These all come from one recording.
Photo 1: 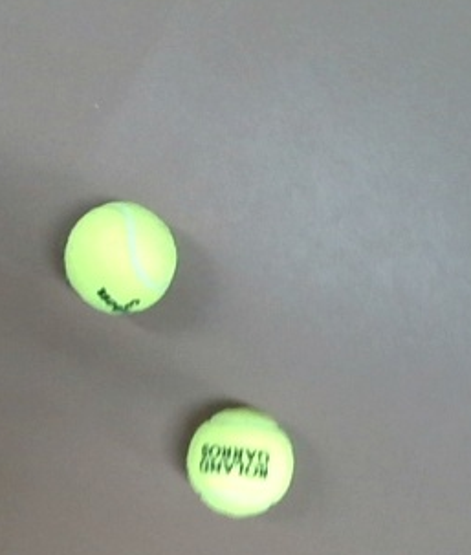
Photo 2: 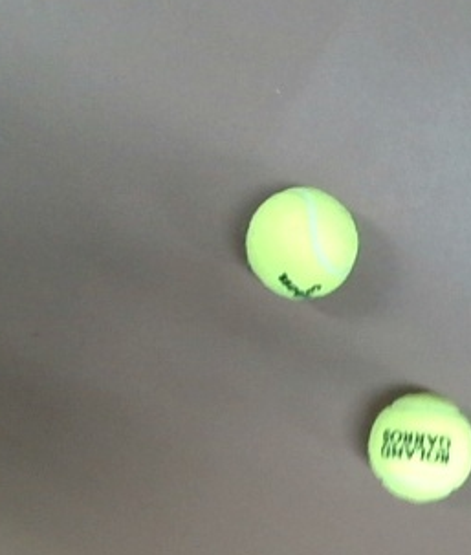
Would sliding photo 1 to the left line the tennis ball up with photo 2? no
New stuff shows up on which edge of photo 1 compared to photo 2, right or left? right
